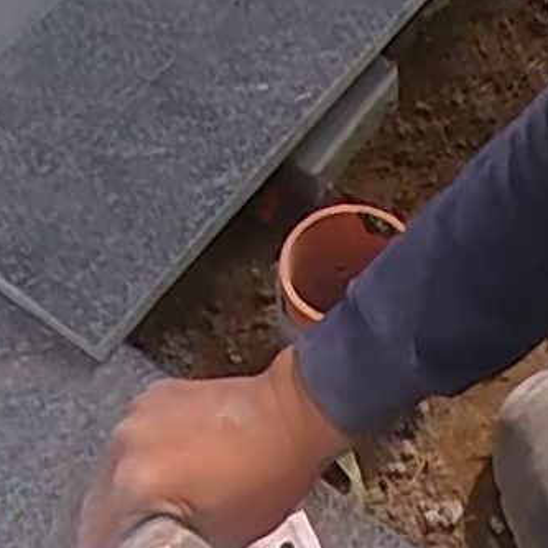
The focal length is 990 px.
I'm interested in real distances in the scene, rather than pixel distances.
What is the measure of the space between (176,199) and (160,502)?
9.13 inches

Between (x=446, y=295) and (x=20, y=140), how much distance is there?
375 millimetres

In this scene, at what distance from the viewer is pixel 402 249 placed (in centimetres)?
42.8

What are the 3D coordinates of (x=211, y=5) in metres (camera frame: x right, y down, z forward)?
(-0.045, -0.193, 0.715)

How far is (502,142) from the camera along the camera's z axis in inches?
15.80

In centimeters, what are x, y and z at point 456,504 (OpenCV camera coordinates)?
(11.5, 14.5, 62.4)

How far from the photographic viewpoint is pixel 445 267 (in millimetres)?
411

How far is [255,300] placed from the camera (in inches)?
27.80

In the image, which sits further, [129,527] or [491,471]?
[491,471]

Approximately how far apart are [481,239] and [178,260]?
0.246m

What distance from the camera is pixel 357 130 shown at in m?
0.739

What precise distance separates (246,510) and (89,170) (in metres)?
0.269

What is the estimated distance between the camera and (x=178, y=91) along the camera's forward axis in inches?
25.89

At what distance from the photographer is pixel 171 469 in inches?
17.39

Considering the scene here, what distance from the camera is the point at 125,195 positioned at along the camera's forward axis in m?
0.621

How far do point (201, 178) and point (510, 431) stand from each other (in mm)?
246

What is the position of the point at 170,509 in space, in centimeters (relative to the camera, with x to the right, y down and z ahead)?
(-4.5, 10.2, 43.9)

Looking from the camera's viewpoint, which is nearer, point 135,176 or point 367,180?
point 135,176

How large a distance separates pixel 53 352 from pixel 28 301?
0.033 meters

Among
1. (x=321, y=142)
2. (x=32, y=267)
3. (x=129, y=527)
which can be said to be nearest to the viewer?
(x=129, y=527)

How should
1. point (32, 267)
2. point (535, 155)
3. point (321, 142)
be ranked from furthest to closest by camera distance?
point (321, 142)
point (32, 267)
point (535, 155)

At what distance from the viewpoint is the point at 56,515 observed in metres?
0.550

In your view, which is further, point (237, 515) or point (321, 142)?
point (321, 142)
